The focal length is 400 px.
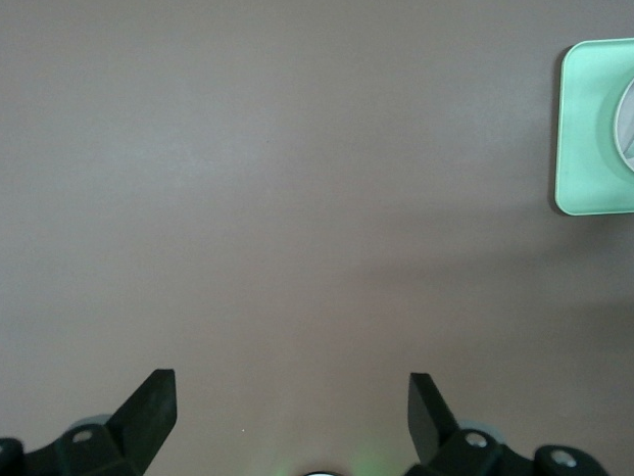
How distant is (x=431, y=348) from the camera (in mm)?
687

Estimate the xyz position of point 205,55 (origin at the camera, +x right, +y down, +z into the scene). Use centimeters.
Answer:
(-17.3, -28.3, 61.7)

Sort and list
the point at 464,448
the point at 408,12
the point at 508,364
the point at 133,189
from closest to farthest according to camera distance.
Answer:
the point at 464,448
the point at 408,12
the point at 133,189
the point at 508,364

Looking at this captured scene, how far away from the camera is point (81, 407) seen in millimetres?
706

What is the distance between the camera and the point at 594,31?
0.609m

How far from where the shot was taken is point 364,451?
2.355 ft

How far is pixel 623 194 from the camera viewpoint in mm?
640

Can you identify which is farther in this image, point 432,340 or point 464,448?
point 432,340

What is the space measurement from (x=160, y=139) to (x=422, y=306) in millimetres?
514

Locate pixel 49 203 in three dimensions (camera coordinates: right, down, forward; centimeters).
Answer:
(-44.3, -5.7, 65.2)

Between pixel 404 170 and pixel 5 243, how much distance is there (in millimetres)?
679

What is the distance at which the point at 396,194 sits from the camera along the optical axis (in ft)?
2.127

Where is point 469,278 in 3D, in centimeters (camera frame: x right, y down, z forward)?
(25.8, 6.9, 66.8)

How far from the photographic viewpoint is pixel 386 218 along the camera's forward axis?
2.145 ft

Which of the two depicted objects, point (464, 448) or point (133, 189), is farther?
point (133, 189)

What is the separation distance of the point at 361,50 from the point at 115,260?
0.528 metres

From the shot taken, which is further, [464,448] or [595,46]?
[595,46]

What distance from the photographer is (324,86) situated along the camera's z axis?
62.3cm

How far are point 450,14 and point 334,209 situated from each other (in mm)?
347

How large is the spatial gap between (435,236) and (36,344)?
0.718 metres

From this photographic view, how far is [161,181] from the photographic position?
0.646 meters

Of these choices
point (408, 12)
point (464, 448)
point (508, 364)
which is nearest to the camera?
point (464, 448)

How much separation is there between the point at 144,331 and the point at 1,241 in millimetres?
280
